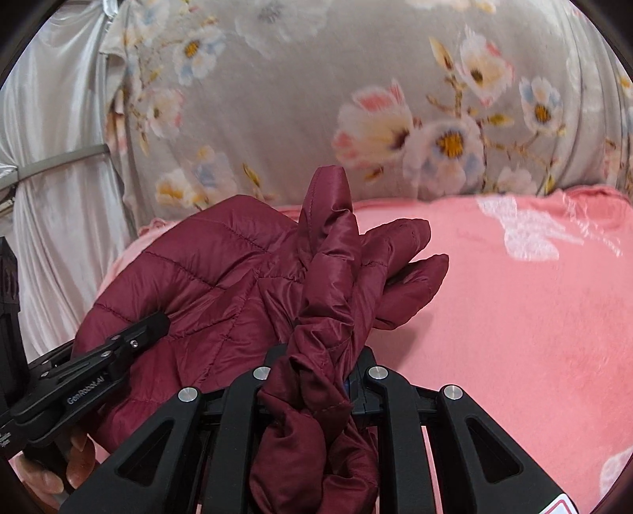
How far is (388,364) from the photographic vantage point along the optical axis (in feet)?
0.680

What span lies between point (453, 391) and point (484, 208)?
1.720 ft

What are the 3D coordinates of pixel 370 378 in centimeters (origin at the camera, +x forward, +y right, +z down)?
(7.4, 1.7, 3.8)

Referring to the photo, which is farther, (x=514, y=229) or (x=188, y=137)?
(x=188, y=137)

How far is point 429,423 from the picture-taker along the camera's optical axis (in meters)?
0.063

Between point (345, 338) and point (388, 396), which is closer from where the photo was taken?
point (388, 396)

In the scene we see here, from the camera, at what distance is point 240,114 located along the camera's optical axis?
17.98 inches

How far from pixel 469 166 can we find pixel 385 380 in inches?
22.66

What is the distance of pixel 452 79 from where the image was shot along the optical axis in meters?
0.336

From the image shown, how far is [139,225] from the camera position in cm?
61.7

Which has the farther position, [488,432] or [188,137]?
[188,137]

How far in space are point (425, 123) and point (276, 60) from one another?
334mm

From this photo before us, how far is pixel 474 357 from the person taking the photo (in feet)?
0.590

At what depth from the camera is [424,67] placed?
33.1 cm

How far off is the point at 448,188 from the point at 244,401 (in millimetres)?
595

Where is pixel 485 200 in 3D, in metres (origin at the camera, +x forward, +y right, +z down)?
(0.462, 0.390, -0.152)

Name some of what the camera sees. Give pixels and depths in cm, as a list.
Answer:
- pink blanket [514, 316]: 19.9 cm

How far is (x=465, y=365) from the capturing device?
6.96 inches
